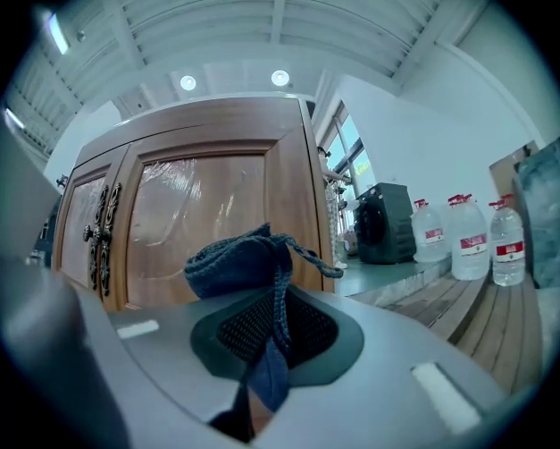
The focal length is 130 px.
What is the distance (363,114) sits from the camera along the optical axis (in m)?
2.112

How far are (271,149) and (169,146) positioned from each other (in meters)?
0.140

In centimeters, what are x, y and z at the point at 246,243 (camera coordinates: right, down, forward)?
(-2.4, 1.4, 9.7)

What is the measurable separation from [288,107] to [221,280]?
236 millimetres

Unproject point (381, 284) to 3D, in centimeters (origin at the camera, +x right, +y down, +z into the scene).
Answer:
(54.6, 32.9, 59.2)

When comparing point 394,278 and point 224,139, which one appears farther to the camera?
point 394,278

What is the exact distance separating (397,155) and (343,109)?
294.8 centimetres

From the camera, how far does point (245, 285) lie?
0.333 ft

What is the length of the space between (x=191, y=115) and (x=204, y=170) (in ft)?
0.333

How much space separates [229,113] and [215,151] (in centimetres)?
7.0

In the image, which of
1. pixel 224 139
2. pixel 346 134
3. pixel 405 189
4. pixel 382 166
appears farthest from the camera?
pixel 346 134

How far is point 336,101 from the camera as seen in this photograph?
3141 mm

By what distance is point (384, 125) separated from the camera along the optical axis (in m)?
1.692

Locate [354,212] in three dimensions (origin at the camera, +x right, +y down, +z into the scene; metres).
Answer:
(1.002, -0.160, 1.685)

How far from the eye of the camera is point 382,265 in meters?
1.173

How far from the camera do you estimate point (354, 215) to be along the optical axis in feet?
5.539

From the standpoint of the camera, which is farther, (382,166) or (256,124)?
(382,166)

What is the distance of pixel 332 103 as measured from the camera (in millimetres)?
3229

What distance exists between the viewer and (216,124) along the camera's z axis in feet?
0.480

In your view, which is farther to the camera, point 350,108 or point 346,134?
point 346,134

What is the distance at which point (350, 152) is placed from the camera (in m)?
3.130

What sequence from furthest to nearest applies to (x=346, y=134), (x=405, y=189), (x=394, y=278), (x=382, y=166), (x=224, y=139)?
1. (x=346, y=134)
2. (x=382, y=166)
3. (x=405, y=189)
4. (x=394, y=278)
5. (x=224, y=139)

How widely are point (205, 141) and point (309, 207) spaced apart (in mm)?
151
